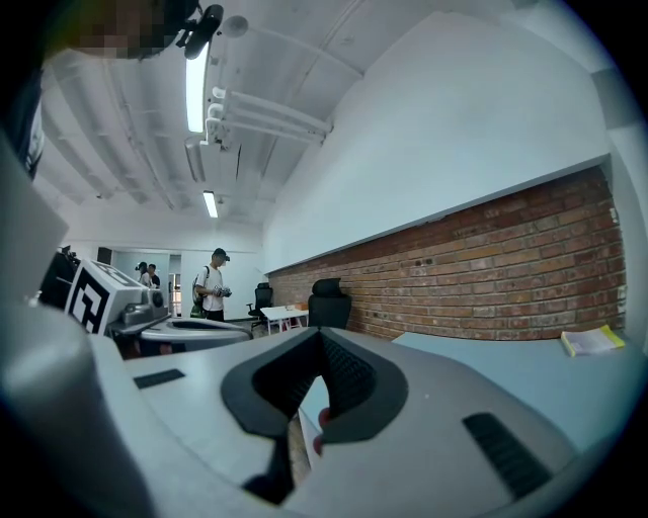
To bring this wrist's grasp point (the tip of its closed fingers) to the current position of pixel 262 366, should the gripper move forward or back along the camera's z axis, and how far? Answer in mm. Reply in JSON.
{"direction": "back", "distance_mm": 51}

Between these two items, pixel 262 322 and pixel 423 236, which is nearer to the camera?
pixel 423 236

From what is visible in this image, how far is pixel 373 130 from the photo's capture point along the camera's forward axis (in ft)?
3.20

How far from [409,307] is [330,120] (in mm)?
2124

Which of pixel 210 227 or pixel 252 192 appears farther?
pixel 210 227

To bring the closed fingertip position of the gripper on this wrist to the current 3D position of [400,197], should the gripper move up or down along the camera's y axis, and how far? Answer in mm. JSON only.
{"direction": "up", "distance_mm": 398}

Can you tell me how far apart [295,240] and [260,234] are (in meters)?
2.88

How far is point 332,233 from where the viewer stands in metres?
1.44

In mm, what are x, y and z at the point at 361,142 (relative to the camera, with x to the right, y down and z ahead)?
(324, -949, 1089)

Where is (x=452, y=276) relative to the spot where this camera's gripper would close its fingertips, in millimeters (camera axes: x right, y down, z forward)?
(708, 64, 578)

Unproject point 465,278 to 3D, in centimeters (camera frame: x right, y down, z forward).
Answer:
(74.0, 12.2, 62.3)

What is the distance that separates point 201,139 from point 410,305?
2.72 m

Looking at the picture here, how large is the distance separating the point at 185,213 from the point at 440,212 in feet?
18.48

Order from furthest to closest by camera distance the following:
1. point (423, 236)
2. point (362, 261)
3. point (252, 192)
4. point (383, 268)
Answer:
point (252, 192) > point (362, 261) > point (383, 268) > point (423, 236)

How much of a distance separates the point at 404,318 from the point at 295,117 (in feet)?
6.92

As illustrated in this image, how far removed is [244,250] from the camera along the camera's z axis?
4.32 metres

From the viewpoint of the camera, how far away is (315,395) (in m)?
0.42

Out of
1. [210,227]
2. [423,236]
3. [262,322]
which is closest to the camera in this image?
[423,236]

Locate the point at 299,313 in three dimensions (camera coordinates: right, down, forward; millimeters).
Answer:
(-302, 727, 1837)

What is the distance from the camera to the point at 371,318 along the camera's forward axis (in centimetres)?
116.0

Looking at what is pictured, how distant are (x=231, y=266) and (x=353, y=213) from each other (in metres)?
4.14

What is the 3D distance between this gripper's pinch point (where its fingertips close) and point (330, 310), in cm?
128.8

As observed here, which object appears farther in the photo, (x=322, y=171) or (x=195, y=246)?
(x=195, y=246)

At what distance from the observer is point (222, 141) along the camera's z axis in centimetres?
147.3

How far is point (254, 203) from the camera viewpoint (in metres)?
3.63

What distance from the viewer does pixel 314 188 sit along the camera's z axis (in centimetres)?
179.4

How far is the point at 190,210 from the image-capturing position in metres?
3.61
